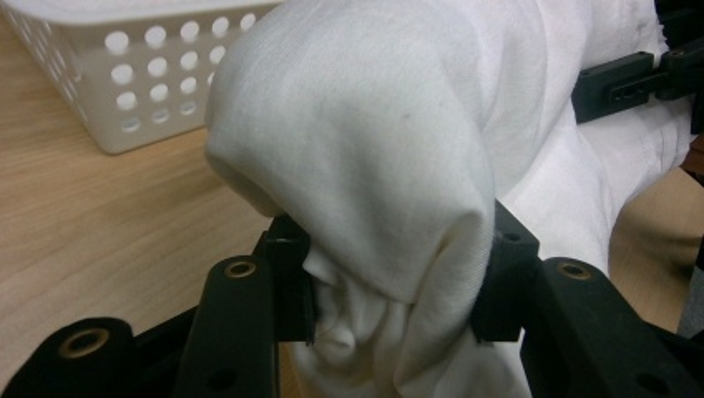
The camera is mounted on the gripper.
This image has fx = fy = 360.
[INFO] the spot at pixel 331,178 range from camera: 7.6cm
[INFO] deeper of the cloth at pixel 366,156 and the basket at pixel 125,75: the basket
[INFO] the spot at pixel 661,264 distance from viewpoint: 31.6cm
[INFO] measured depth of the spot at pixel 623,282: 28.5cm
